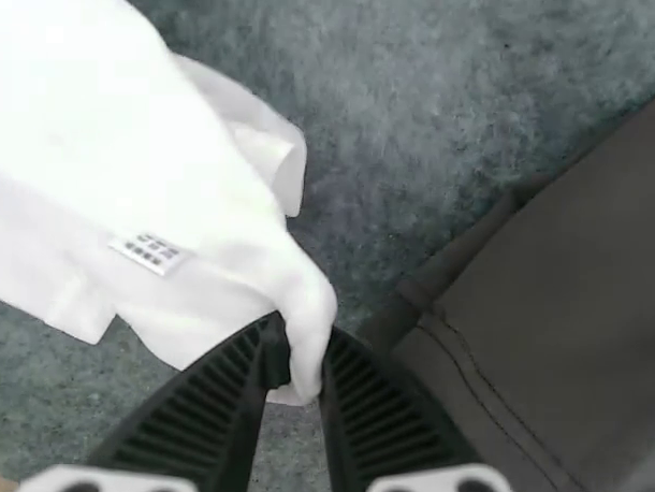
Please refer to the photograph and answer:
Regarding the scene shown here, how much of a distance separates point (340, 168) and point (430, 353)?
0.07m

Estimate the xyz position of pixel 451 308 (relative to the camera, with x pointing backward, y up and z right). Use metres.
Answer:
(-0.152, -0.020, 0.039)

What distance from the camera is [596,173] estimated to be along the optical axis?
164 mm

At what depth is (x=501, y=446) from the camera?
0.16 metres

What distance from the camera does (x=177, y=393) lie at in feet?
0.32

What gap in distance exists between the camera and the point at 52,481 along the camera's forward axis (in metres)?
0.07

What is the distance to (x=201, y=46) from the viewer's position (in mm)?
162

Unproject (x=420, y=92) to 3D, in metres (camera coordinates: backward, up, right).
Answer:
(-0.180, 0.057, 0.034)

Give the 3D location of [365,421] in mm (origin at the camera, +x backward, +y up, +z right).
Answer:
(-93, -34, 7)

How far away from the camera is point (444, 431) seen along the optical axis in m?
0.09

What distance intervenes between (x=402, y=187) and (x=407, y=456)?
0.12m

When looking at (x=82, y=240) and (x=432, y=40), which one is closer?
(x=82, y=240)

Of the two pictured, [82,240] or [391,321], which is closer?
[82,240]

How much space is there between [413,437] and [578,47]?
0.562 ft

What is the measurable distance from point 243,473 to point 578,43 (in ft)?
0.63

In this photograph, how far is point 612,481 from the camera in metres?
0.17

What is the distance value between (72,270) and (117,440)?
0.08 meters

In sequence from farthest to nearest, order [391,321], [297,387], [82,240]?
1. [391,321]
2. [82,240]
3. [297,387]

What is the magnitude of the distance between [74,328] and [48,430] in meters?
0.05

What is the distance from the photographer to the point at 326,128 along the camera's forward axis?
0.578ft

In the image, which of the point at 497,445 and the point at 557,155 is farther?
the point at 557,155

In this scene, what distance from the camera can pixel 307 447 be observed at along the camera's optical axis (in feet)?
0.67

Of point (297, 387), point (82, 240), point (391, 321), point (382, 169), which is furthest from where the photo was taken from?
point (382, 169)
